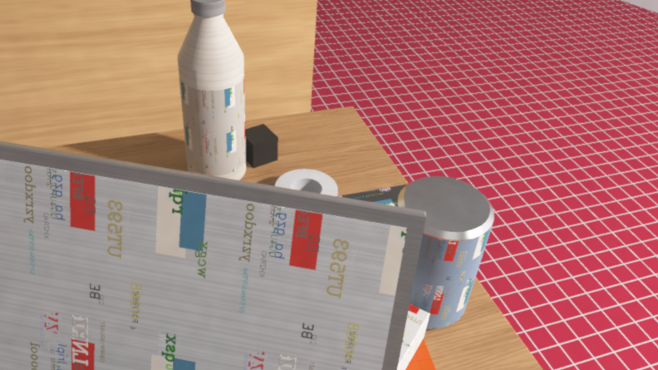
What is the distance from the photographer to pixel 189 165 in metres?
0.636

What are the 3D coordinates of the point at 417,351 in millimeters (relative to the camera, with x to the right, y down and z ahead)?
(71, 134, 492)

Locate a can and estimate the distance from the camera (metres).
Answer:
[447,244], 0.445 metres

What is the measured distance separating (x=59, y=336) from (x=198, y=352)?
92 mm

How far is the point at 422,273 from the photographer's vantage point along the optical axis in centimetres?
46.8

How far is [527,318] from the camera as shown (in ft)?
4.585

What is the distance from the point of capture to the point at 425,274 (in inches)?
18.41

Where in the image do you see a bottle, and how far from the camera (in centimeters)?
(212, 91), 56.6 centimeters

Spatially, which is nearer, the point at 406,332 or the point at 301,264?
the point at 301,264

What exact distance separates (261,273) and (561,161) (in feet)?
5.652

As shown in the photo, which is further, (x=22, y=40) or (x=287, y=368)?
(x=22, y=40)

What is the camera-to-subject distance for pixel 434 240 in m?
0.445

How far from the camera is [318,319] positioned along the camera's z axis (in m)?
0.361

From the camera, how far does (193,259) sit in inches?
14.17

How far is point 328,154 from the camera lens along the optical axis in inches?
27.40

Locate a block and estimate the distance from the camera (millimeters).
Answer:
[261, 145], 654 millimeters

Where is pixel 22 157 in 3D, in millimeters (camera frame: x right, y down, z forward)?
(-179, -16, 356)

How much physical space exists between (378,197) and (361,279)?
0.822 ft

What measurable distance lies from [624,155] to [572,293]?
70.2 cm
